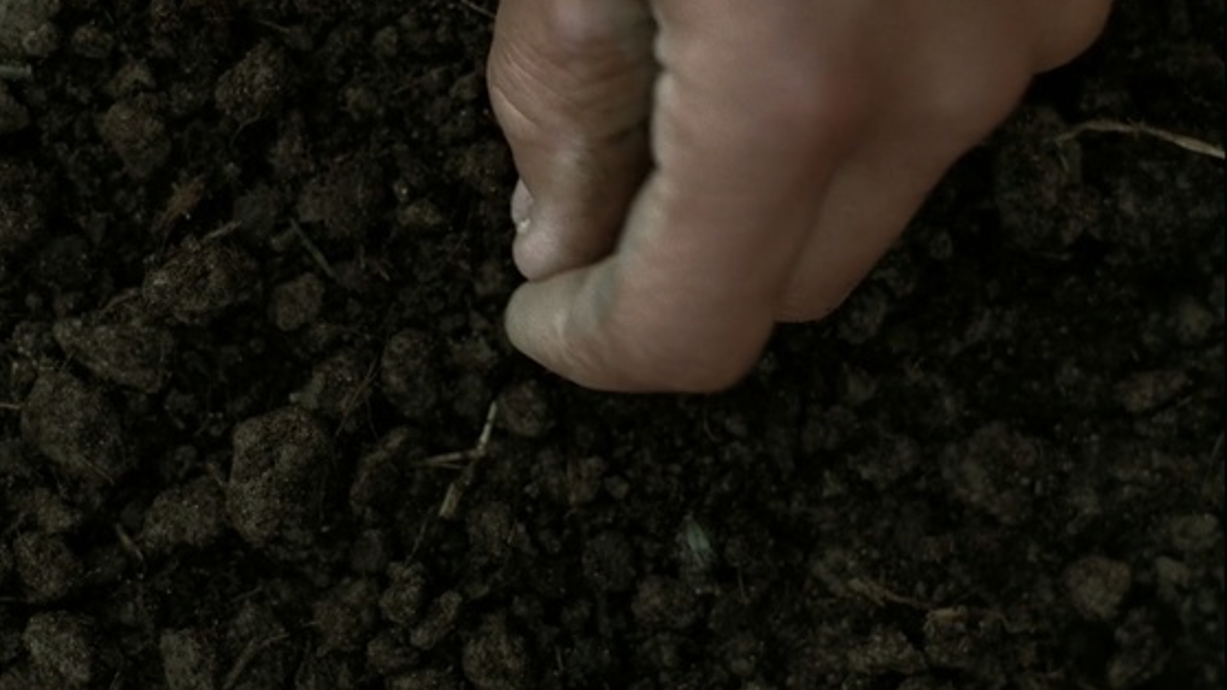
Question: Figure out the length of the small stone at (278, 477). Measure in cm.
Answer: 2.2

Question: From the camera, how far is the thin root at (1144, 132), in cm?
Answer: 43.9

